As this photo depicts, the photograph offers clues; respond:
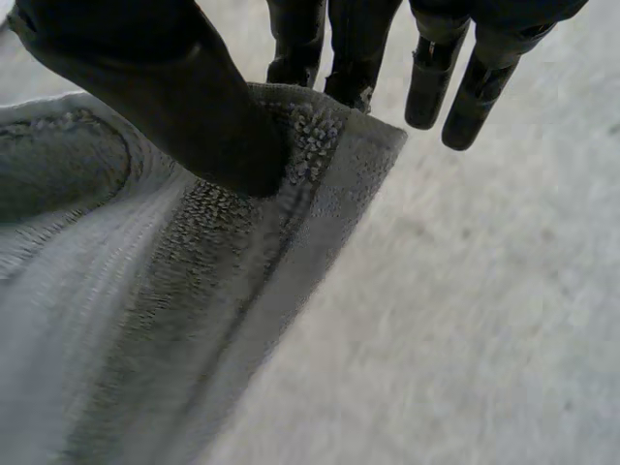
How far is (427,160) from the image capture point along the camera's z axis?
1.870 feet

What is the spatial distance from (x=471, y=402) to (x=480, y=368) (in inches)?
1.74

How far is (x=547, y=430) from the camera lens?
467mm

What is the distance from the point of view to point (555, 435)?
46.5 cm

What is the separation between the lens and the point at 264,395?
0.53 meters

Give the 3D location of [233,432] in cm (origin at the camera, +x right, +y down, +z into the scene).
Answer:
(-10.0, 27.9, 52.1)

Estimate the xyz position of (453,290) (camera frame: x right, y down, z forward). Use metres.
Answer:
(0.202, 0.083, 0.522)

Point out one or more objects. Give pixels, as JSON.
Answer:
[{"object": "towel", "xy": [145, 319]}]

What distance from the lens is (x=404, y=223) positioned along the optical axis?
0.55 metres

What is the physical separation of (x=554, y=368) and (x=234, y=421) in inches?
16.79

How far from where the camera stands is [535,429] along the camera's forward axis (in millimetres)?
470

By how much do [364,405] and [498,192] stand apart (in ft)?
1.15

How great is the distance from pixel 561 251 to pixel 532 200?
0.08 meters

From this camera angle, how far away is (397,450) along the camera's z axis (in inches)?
19.17

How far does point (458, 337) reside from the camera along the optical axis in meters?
0.51
